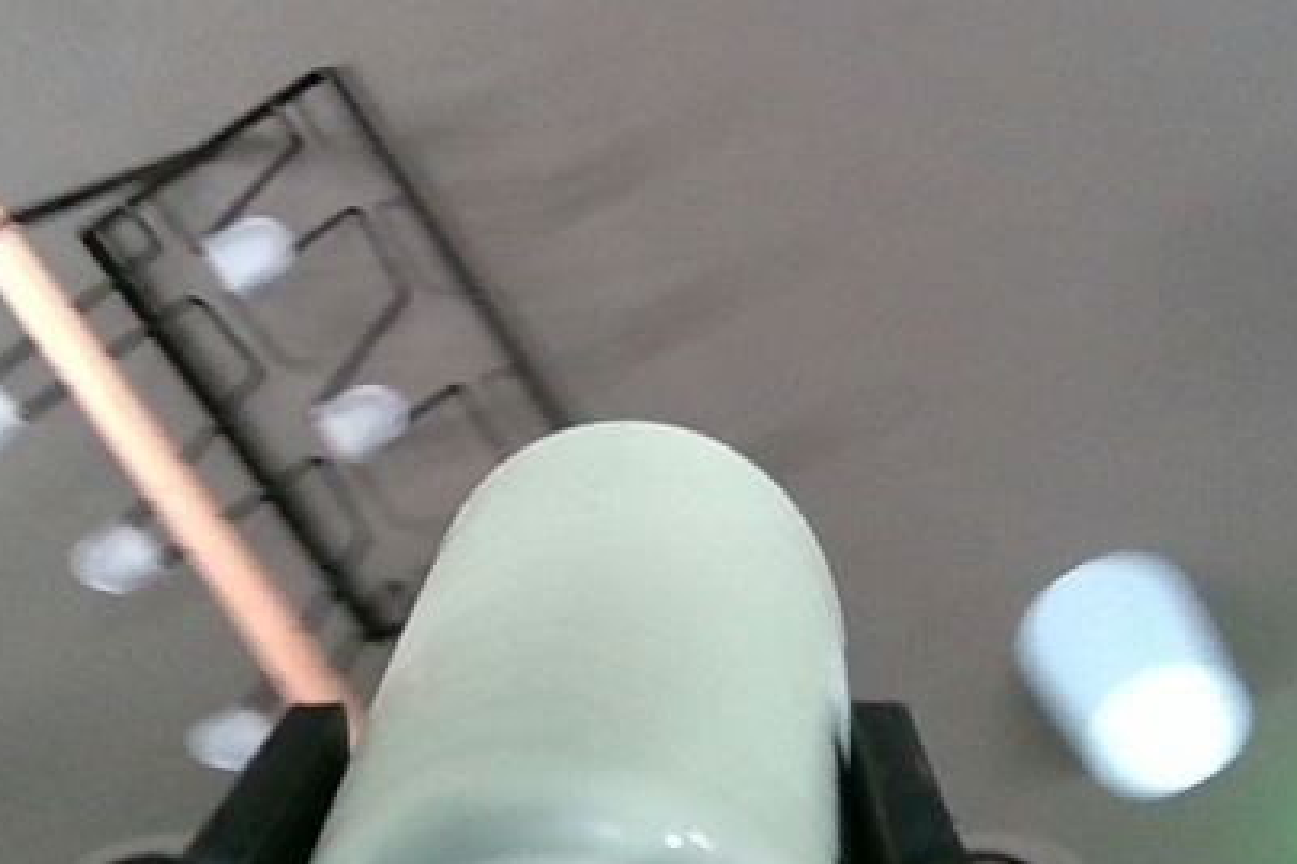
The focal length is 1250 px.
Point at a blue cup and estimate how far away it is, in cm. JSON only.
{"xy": [1138, 672], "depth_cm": 49.6}
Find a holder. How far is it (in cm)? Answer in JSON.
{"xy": [309, 351], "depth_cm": 54.8}
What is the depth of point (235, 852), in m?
0.121
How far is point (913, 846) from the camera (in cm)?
12.1
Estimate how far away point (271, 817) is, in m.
0.128
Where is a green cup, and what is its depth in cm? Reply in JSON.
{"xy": [598, 753], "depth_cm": 11.7}
